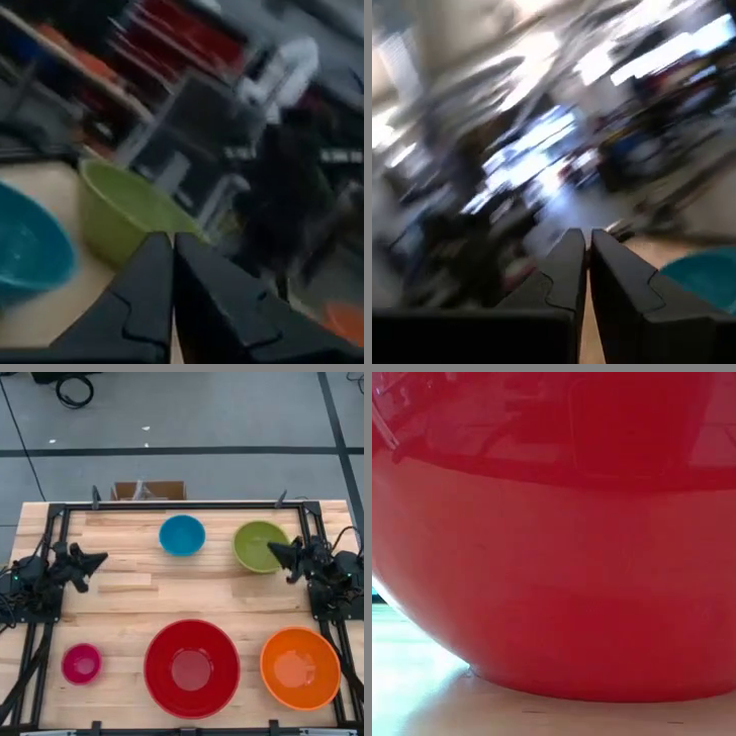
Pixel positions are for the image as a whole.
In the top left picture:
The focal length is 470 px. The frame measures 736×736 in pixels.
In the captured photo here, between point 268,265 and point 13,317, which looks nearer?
point 13,317

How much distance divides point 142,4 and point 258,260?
3552mm

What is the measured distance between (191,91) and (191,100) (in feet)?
0.158

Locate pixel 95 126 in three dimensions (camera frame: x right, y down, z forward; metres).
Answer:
(-0.630, -0.398, 3.296)

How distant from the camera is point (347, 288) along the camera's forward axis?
4809 millimetres

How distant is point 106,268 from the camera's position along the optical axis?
57.3 centimetres

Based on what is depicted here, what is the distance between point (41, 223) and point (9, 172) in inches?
9.61

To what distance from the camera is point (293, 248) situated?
2.505ft

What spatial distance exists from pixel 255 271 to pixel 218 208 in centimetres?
160.9

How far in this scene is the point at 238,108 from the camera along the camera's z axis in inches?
89.25

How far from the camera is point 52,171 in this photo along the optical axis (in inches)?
29.55

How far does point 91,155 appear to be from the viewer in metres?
0.891

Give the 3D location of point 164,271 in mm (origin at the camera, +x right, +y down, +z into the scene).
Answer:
(-3, 16, 83)

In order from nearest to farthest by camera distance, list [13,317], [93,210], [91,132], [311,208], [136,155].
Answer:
1. [13,317]
2. [93,210]
3. [311,208]
4. [136,155]
5. [91,132]

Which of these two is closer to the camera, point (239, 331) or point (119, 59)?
point (239, 331)

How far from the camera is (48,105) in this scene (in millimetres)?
3823

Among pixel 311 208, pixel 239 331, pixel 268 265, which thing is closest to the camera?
pixel 239 331

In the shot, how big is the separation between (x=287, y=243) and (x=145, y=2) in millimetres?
3598

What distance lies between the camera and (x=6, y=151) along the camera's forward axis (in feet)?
2.166

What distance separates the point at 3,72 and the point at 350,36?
10.572 ft

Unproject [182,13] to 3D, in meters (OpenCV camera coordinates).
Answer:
(-0.003, -1.408, 3.872)

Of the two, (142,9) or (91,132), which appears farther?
(142,9)

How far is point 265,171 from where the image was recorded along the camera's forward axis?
0.625 metres
